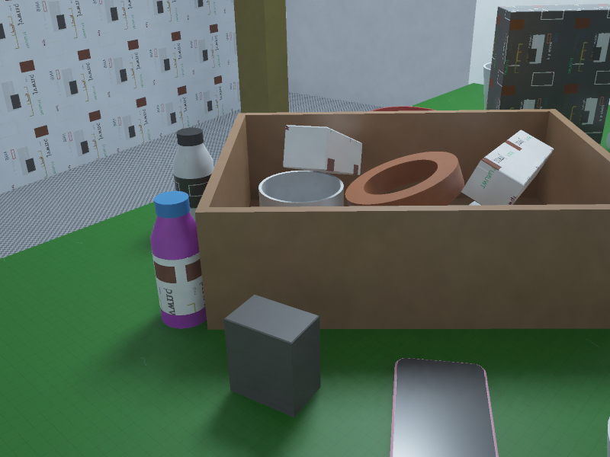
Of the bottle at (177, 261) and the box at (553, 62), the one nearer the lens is the bottle.
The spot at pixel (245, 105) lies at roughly 2.244 m from the camera.
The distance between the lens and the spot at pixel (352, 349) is 0.543 m.
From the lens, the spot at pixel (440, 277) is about 0.543 m away.
